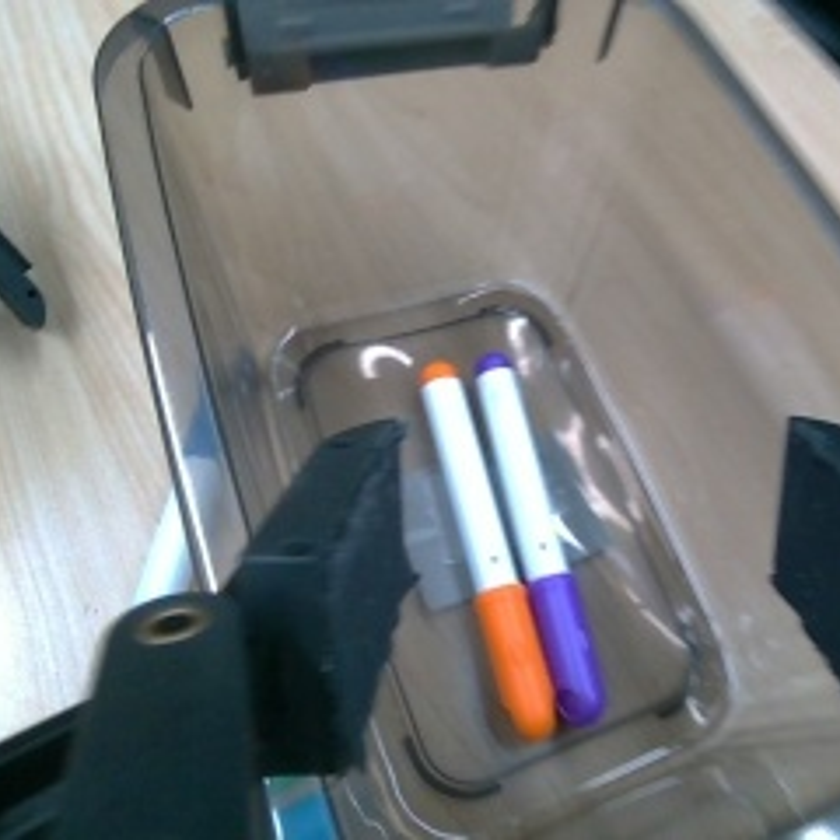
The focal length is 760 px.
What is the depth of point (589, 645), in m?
0.24
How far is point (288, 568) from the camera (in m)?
0.07
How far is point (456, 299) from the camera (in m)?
0.32
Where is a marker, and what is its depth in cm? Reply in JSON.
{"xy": [558, 603], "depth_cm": 24.5}
